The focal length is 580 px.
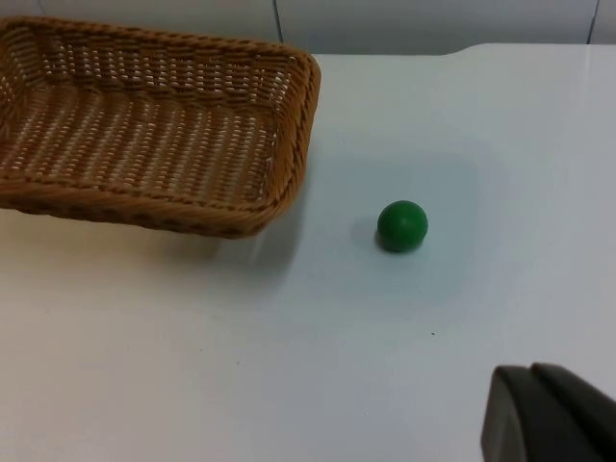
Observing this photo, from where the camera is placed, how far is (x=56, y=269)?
558mm

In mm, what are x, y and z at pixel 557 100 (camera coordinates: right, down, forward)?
(270, -159, 637)

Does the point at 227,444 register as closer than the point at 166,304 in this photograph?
Yes

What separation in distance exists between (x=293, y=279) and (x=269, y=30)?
1.512 feet

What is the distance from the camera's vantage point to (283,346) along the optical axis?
46.8 centimetres

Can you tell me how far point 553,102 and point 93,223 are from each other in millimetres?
500

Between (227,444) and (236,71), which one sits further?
(236,71)

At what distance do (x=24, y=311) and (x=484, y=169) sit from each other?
0.449m

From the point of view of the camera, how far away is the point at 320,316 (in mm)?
484

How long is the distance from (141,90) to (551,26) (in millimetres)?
503

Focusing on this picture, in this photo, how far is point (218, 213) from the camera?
430mm

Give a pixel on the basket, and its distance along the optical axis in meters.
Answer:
(145, 208), 0.436 meters

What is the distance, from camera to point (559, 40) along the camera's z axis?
2.446ft

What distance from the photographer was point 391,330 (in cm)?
46.5

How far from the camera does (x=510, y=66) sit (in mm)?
692

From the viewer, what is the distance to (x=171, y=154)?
57.1 centimetres

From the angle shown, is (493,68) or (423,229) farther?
(493,68)

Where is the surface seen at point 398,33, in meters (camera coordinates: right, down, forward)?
(0.123, -0.287, 0.788)

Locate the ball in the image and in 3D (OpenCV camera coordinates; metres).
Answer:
[402,225], at (0.081, -0.019, 0.496)
